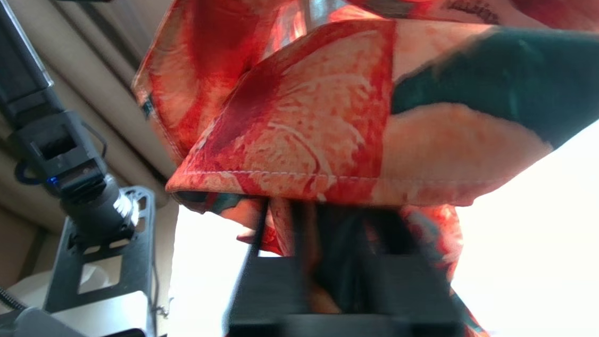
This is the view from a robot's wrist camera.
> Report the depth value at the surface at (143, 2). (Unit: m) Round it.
Somewhere near 1.11 m.
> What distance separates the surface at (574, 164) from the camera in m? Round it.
That's 0.41 m.
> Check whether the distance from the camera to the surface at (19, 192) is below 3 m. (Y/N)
Y.
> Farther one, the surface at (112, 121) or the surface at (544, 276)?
The surface at (112, 121) lies farther out.
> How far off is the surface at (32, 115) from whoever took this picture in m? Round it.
That's 0.40 m.
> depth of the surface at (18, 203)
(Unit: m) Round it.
The surface at (18, 203) sits about 1.43 m away.
